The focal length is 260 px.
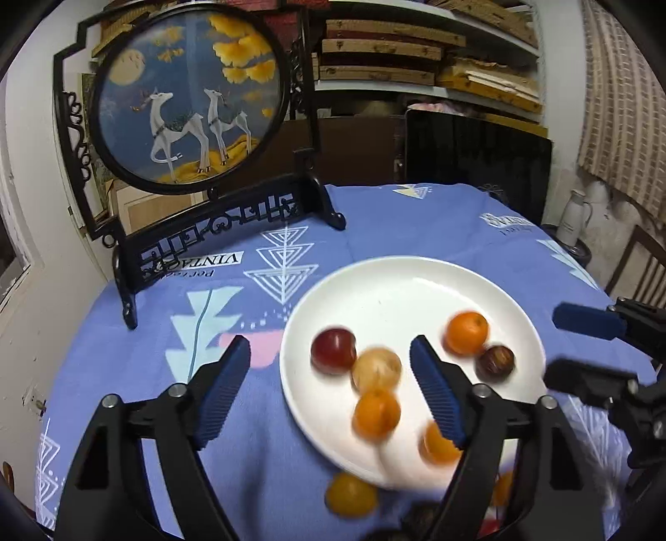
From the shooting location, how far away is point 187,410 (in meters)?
0.065

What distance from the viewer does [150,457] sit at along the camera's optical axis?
0.143 metres

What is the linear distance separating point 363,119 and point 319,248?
85.7 centimetres

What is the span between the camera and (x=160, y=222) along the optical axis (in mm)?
313

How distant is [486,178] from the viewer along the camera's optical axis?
3.384ft

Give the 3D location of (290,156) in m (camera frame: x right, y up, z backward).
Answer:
(-0.172, 0.512, -1.029)

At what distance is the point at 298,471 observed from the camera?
0.501 feet

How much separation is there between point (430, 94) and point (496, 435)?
131.6cm

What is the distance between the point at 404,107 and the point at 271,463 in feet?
4.403

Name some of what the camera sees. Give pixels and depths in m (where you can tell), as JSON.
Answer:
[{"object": "white plate", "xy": [374, 286], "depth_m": 0.295}, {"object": "black ornate stand", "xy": [187, 100], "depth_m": 0.250}, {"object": "dark screen", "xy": [478, 163], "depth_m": 0.991}, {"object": "white jug", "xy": [577, 217]}]

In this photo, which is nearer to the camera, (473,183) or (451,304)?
(451,304)

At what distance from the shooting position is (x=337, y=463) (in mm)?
131

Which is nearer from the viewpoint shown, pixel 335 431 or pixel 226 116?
pixel 335 431

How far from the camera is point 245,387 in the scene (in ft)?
0.702

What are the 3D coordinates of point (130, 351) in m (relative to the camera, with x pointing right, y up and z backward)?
(-0.251, -0.098, -0.240)

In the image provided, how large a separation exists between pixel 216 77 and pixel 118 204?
114.8 cm

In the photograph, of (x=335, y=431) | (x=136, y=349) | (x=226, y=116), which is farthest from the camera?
(x=226, y=116)

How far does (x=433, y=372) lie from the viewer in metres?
0.088
